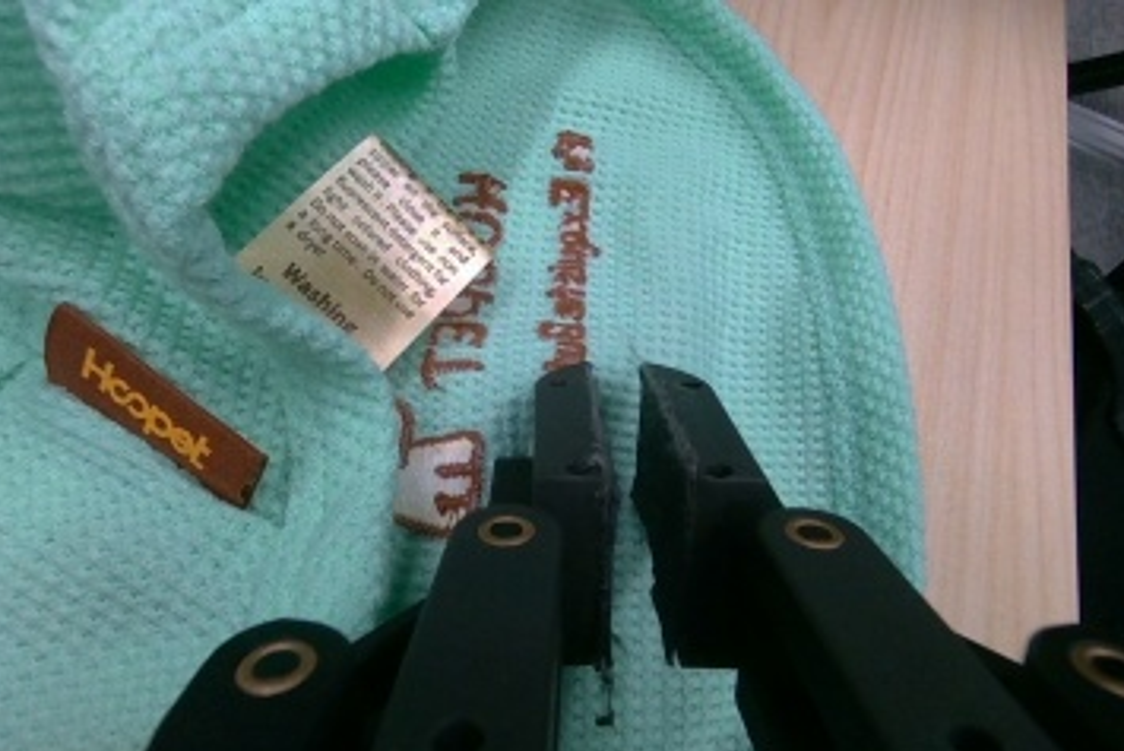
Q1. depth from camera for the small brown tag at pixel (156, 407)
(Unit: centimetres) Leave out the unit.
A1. 8.6

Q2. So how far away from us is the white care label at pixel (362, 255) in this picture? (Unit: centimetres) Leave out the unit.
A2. 9.3

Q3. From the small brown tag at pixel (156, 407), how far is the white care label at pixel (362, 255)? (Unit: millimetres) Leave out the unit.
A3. 32

